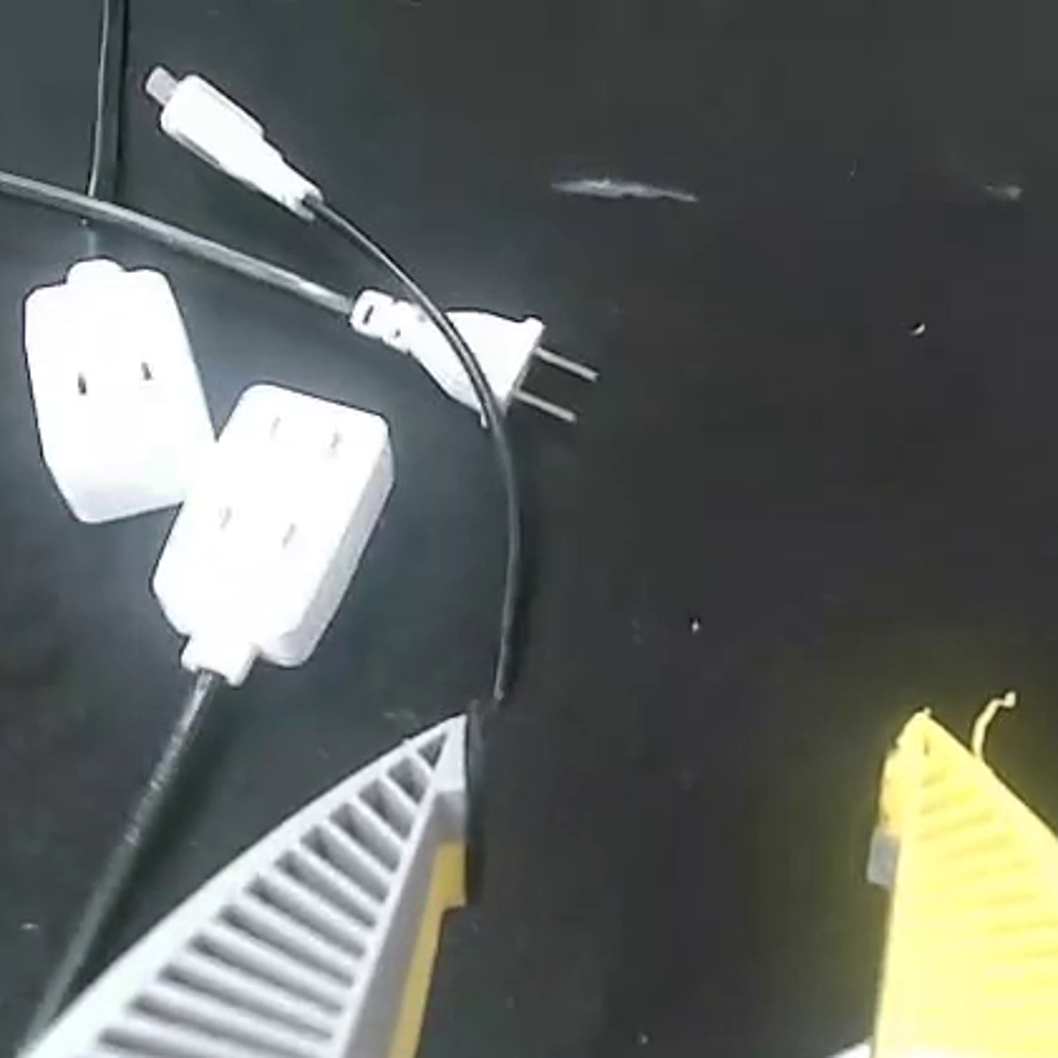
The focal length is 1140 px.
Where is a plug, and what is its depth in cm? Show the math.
Location: (278, 517)
Endpoints: (209, 669), (330, 403)
Size in the image = √((330 − 209)² + (669 − 403)²) = 292 px
True size ≈ 5.5 cm
Distance = focal length × true size ÷ size in the image = 1140 × 5.5 ÷ 292 = 21.5 cm
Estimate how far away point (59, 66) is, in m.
0.286
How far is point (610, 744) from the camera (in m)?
0.213
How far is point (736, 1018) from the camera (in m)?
0.193
